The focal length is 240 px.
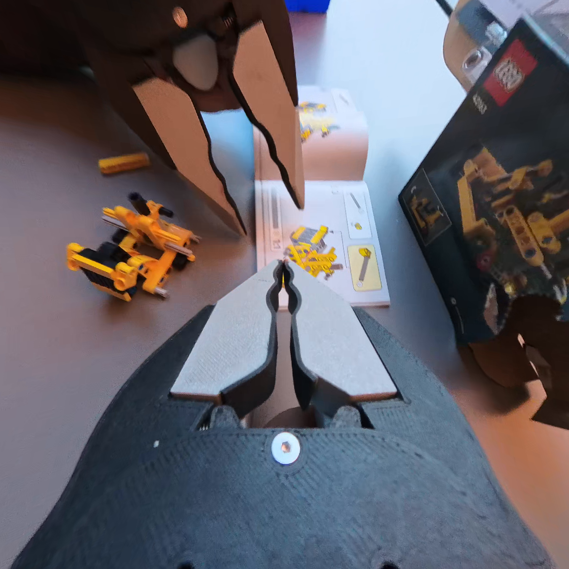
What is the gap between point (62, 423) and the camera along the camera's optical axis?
0.141 m

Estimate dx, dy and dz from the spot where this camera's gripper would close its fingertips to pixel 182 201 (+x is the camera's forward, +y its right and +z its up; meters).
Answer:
(0.050, -0.086, 0.057)

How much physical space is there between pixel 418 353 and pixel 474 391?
4.4 cm

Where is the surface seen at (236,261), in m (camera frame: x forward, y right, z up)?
(0.187, -0.038, 0.018)

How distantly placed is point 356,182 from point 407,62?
221 millimetres

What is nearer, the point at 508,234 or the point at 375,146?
the point at 508,234

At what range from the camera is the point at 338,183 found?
0.716 feet

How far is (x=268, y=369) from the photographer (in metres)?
0.073

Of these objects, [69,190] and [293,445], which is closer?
[293,445]

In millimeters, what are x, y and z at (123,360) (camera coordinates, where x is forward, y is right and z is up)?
(156, -105, -49)

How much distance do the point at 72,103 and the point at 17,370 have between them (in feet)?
0.806

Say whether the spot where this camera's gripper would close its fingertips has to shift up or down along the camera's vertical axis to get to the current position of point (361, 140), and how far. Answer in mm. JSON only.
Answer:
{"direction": "up", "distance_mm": 115}

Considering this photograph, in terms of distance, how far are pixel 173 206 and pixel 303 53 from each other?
0.260 m

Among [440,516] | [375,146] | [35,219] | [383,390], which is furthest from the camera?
[375,146]

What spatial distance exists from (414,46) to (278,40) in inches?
12.55

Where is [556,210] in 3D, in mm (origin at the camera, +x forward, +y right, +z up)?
(110, 125, 34)

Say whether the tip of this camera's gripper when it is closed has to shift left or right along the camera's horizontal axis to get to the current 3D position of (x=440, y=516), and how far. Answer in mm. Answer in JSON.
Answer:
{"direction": "right", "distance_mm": 27}

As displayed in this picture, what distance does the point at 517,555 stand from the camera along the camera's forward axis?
0.130 ft

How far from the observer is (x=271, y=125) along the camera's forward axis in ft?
0.470

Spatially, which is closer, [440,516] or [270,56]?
[440,516]

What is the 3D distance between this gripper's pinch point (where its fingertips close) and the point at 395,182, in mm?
156

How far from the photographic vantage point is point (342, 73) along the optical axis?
28.2 centimetres

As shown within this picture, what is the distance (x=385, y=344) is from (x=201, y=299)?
0.134 meters

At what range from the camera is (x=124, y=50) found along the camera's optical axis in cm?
11.3

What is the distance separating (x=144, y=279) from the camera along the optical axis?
0.578 feet

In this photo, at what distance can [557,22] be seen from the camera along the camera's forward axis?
10.8 cm

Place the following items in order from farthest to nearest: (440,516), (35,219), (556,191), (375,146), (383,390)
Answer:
(375,146)
(35,219)
(556,191)
(383,390)
(440,516)
